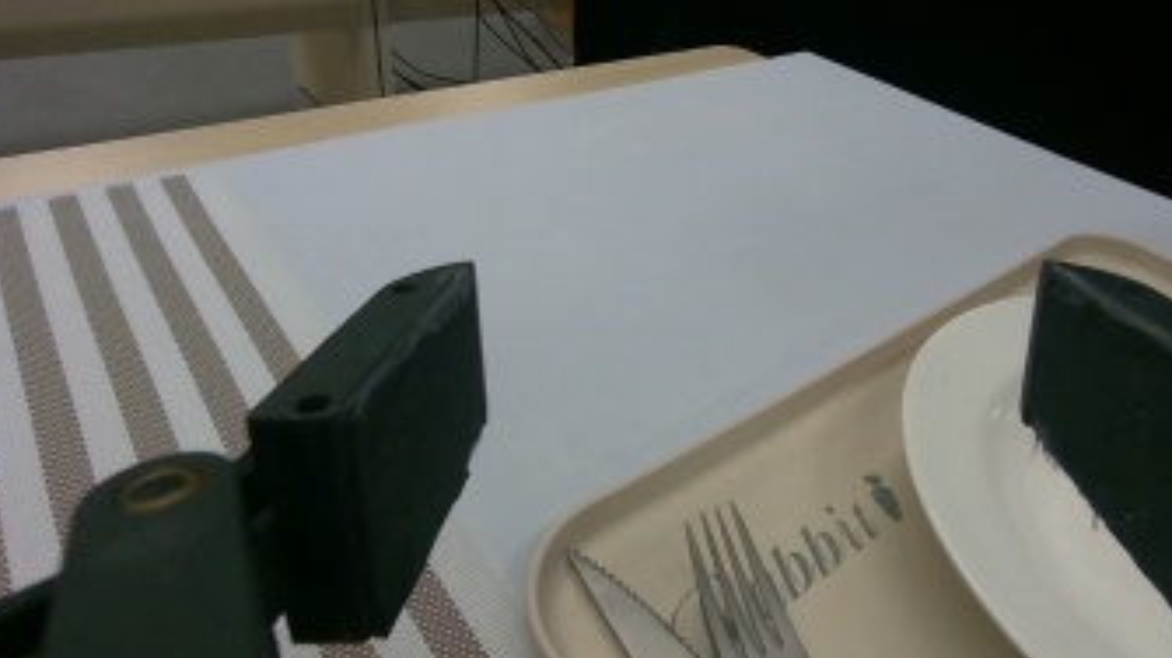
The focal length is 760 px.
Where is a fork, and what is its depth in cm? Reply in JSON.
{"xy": [746, 621], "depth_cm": 21.7}
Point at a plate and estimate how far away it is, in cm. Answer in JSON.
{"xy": [1075, 607], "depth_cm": 22.7}
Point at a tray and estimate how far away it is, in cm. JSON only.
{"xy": [802, 463], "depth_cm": 27.0}
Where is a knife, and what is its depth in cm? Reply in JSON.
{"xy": [634, 631], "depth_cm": 20.9}
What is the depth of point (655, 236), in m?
0.399
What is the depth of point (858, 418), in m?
0.294
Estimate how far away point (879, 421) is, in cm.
29.5
